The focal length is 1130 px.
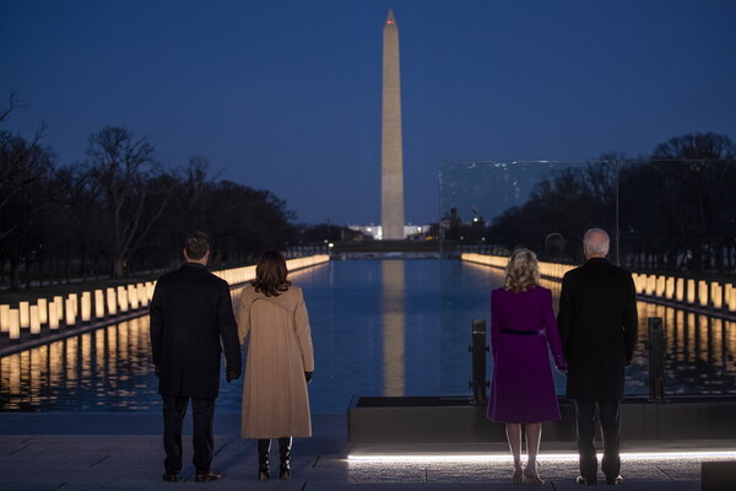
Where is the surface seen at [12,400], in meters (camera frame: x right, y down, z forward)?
(-4.38, 1.91, 13.89)

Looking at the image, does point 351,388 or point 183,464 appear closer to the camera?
point 183,464

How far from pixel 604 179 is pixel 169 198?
55753 millimetres

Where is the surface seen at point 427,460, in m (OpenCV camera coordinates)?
(0.46, 1.67, 8.73)

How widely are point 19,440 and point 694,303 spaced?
23.4 meters

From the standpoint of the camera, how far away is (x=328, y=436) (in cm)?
1011

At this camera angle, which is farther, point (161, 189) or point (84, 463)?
point (161, 189)

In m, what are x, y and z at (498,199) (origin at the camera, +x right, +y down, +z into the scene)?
(1.36, -0.48, 11.75)

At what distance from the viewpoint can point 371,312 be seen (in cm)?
2970

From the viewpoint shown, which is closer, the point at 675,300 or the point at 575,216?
the point at 575,216

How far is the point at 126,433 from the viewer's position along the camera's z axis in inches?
408

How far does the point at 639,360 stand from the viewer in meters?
18.1

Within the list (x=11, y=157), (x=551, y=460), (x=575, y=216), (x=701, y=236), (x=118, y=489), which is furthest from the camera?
(x=11, y=157)

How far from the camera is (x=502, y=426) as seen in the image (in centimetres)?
895

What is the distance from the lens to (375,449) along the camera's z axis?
8.86 metres

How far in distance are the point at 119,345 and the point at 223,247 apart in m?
57.8

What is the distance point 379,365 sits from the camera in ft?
58.3

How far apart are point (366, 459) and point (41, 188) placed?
43.0 meters

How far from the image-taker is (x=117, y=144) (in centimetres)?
5788

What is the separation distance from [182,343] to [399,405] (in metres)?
2.16

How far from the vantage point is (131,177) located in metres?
61.1

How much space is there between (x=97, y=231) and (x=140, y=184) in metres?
8.25

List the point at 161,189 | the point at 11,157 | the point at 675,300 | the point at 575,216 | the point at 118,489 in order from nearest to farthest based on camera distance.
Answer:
the point at 118,489
the point at 575,216
the point at 675,300
the point at 11,157
the point at 161,189
